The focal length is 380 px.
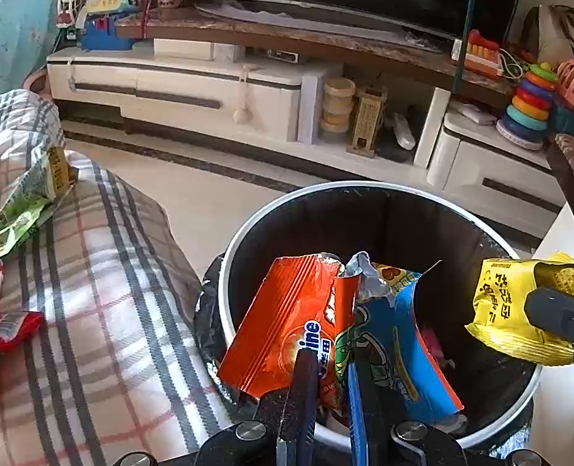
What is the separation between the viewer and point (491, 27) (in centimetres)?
83.8

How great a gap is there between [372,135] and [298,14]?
0.45 meters

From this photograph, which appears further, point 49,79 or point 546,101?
point 49,79

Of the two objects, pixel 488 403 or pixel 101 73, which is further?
pixel 101 73

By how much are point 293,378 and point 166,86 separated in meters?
1.24

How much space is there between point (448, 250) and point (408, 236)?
0.117ft

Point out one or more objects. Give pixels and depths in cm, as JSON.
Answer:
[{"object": "TV cabinet", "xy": [236, 100], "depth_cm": 109.5}, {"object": "plaid-covered sofa", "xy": [88, 326], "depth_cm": 19.7}, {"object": "yellow wrapper", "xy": [517, 307], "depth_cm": 14.9}, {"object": "round bin", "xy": [499, 415], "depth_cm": 15.3}]

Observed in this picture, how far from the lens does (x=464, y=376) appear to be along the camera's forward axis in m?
0.24

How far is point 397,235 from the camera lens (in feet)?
0.99

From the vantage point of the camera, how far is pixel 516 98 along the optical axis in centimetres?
81.9

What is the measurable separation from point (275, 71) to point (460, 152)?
0.57m

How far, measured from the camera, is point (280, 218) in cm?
25.9

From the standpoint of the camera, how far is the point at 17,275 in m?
0.22

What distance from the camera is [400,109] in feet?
4.04

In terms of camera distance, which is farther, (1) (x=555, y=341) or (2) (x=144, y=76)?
(2) (x=144, y=76)

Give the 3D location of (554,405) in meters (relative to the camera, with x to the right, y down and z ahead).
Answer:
(0.458, 0.293, 0.482)

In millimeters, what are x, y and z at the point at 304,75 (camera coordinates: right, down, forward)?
(42, -454, 1025)

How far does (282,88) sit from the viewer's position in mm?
1026
